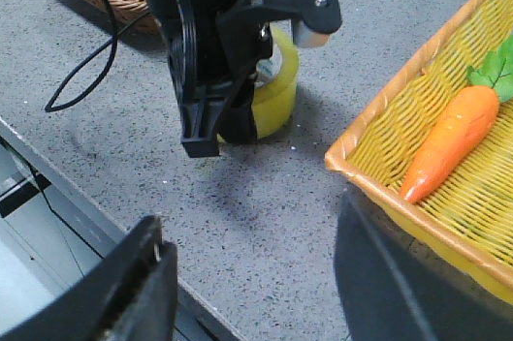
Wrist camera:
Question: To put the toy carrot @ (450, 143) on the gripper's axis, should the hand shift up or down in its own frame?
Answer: Down.

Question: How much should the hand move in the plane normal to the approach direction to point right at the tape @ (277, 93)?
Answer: Right 0.9 in and down 1.9 in.

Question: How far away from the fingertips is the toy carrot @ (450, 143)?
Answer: 11.9 in.

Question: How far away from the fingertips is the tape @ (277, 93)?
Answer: 11.0 in.

